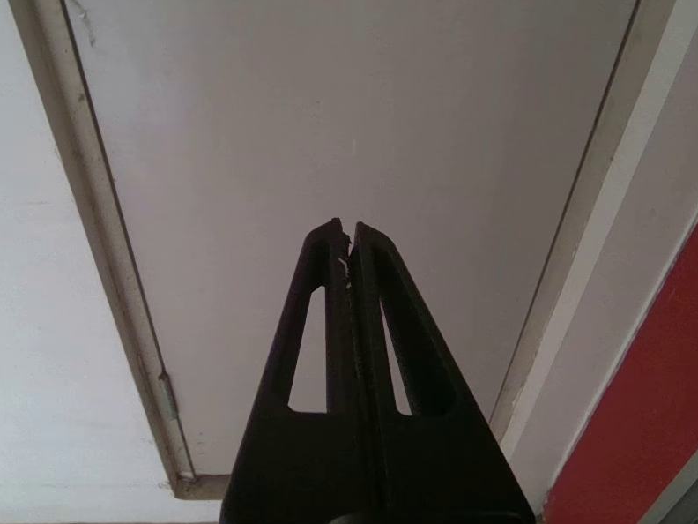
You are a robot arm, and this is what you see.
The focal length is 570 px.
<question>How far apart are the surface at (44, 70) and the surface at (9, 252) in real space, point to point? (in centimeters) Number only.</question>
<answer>22.3</answer>
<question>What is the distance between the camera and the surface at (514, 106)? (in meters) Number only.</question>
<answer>0.588</answer>
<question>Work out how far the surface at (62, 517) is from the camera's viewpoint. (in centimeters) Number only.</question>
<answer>101.2</answer>
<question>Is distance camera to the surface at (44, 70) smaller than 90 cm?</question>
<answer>Yep</answer>
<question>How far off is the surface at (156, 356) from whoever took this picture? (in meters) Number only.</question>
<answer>0.785</answer>
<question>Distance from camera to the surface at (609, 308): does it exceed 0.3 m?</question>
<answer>Yep</answer>
